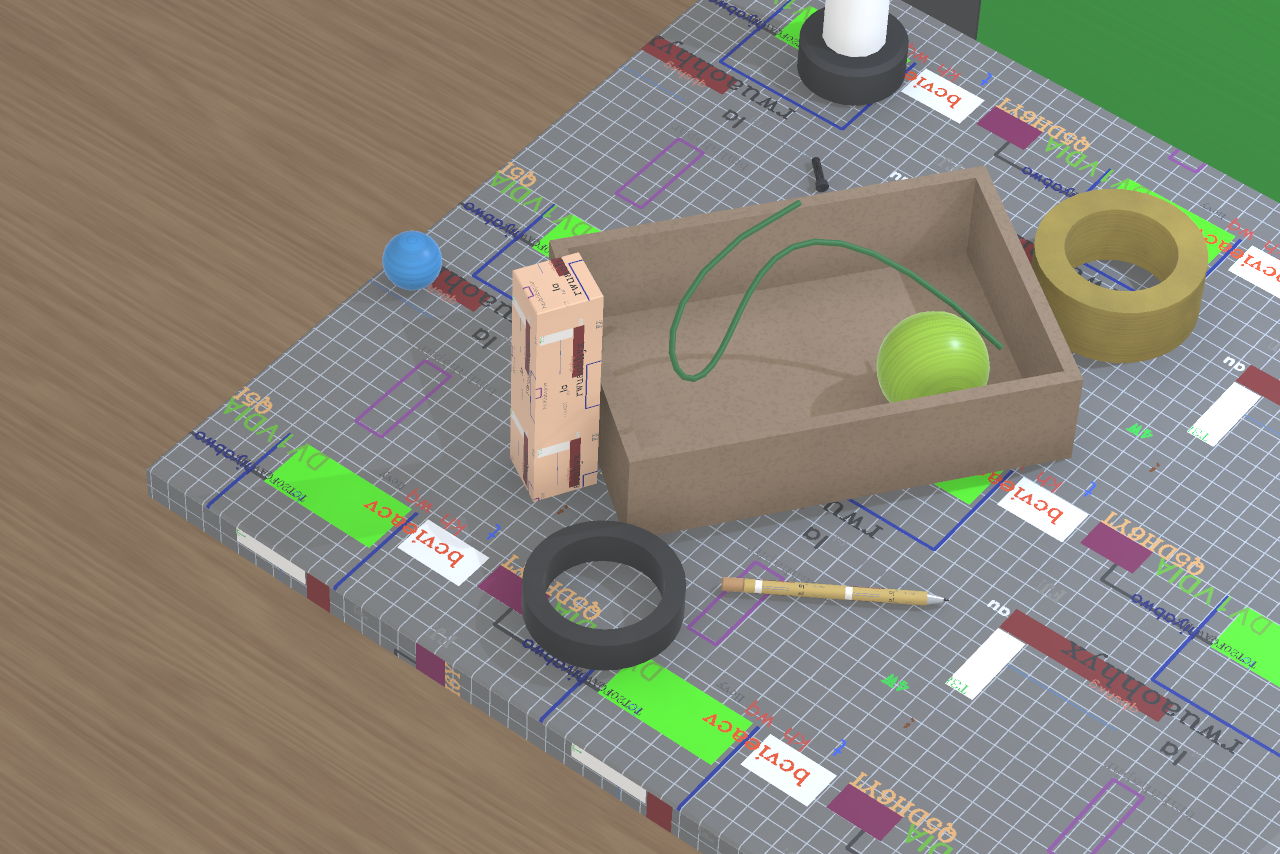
Need depth of the bolt at pixel (819, 176) from the camera.
3.01 m.
Depth estimate for the box at pixel (555, 376), please.
2.73 m.
How far back from the lens is the spot at (576, 177)?
3.01 m.
How far away from the viewer does the spot at (654, 507) sit?
2.78 m.
Work out whether the spot at (445, 699) or the spot at (1000, 346) is the more distant one.
The spot at (445, 699).
Tell me how far it is between the spot at (445, 699) and the bolt at pixel (819, 176).
0.96 m.
What's the distance to the spot at (1199, 493) from the camera position?
2.83 m.
Distance of the spot at (1119, 322) from camera < 1 m? Yes or no?
No.
